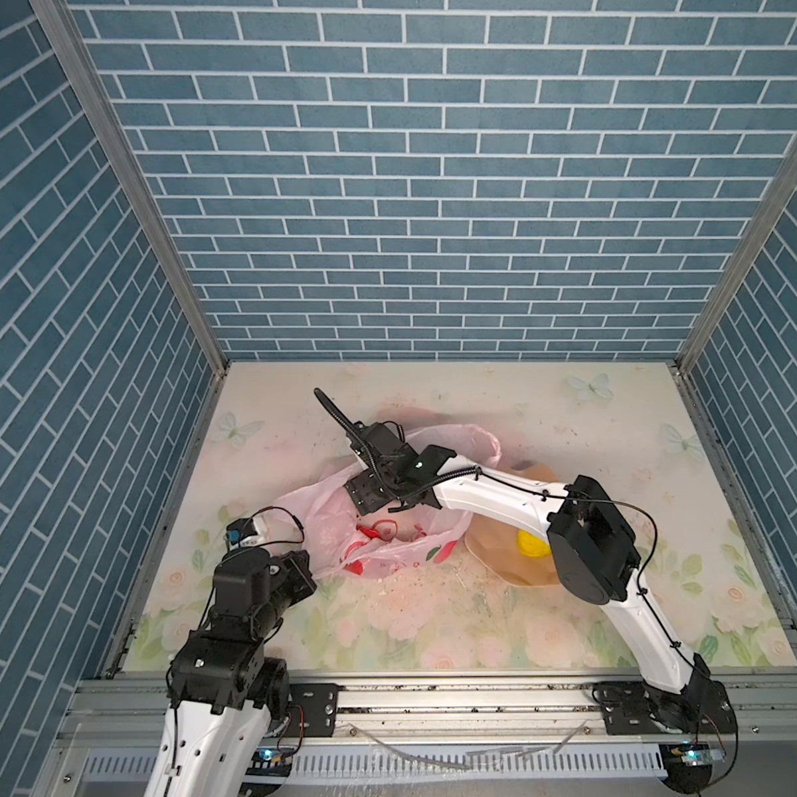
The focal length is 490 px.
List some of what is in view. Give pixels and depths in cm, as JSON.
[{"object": "aluminium base rail", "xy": [114, 710], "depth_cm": 76.3}]
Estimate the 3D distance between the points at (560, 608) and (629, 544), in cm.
32.1
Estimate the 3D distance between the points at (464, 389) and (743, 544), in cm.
65.5
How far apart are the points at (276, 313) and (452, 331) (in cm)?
42.0
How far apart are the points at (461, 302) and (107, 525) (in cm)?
82.2
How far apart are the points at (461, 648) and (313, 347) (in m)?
0.783
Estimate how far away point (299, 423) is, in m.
1.121
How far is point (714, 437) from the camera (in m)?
1.158
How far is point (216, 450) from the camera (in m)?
1.075
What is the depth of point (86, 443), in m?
0.787
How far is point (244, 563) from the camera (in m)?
0.600
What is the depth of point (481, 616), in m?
0.847
